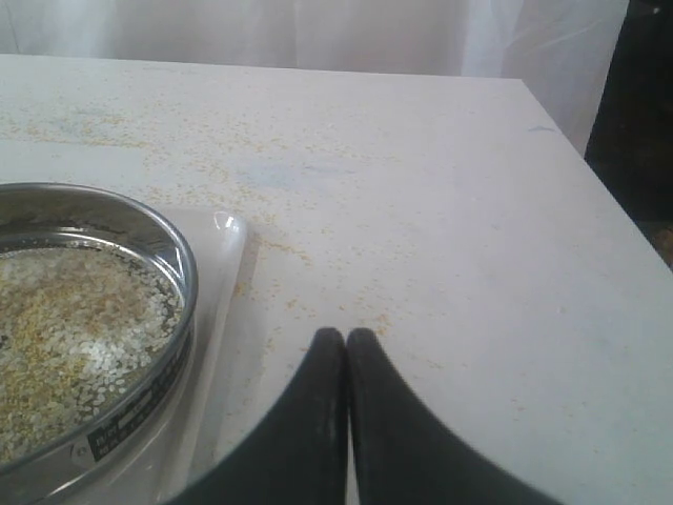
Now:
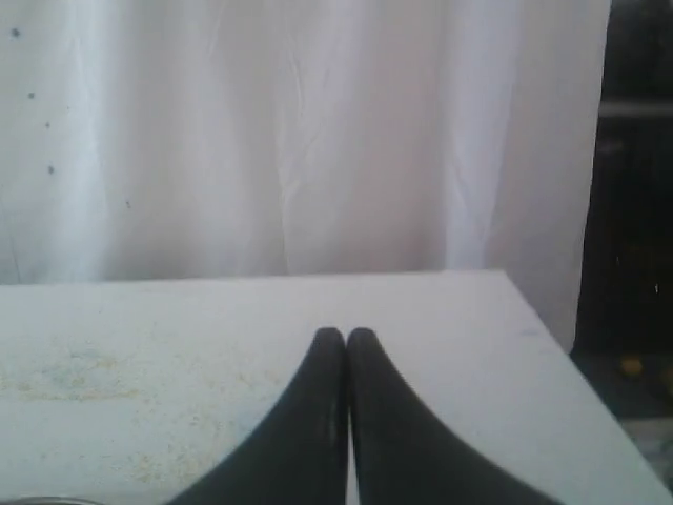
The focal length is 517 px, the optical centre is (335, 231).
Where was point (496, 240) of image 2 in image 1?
[518, 49]
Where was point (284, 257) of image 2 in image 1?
[294, 51]
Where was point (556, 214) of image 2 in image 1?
[586, 22]
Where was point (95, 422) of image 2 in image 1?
[105, 162]
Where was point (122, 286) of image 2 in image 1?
[126, 63]
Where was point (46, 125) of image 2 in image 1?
out of view
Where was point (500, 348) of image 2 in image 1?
[508, 137]
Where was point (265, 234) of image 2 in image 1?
[275, 22]
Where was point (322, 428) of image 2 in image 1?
on the gripper
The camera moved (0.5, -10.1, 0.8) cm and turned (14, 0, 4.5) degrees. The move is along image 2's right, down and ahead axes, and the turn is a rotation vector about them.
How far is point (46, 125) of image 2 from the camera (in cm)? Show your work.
In image 1: out of view, so can't triangulate
Estimated depth ≈ 69.5 cm
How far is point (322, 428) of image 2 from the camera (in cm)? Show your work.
In image 1: it moves with the camera, so can't triangulate
Estimated depth ≈ 7.8 cm
